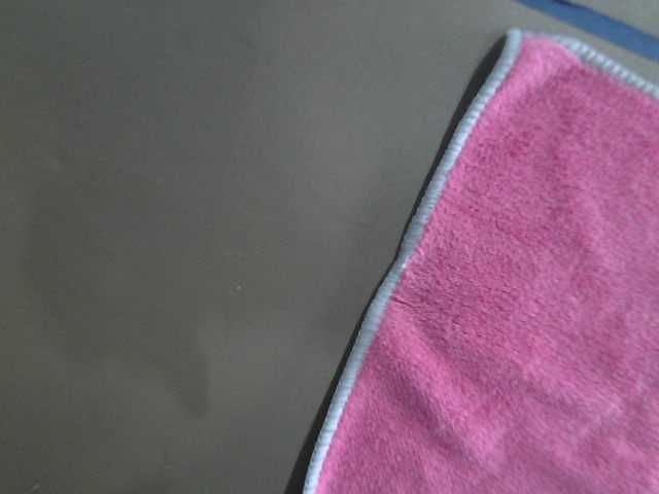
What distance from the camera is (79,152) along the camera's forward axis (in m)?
0.189

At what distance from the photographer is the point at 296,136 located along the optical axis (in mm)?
193

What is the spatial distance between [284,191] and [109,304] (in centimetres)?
8.2

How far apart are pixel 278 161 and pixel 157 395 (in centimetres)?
10.5

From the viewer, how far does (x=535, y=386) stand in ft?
0.644

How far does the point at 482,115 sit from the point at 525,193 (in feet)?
0.120

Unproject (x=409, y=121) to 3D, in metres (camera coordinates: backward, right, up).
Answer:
(-0.195, 0.032, 0.052)

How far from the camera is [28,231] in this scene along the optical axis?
7.41 inches

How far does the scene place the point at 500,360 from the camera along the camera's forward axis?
0.641ft

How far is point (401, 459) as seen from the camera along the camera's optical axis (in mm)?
194

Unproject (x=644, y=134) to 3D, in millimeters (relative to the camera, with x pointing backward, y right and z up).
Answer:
(-199, 131, 48)

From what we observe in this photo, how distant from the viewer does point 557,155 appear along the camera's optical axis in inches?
7.75

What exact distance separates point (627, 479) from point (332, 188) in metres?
0.171

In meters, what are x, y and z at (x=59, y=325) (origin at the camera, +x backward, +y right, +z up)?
(-0.189, -0.107, -0.030)

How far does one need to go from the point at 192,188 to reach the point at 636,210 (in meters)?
0.183

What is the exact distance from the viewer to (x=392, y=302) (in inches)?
7.67

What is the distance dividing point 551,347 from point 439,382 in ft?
0.161

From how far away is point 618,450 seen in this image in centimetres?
19.7
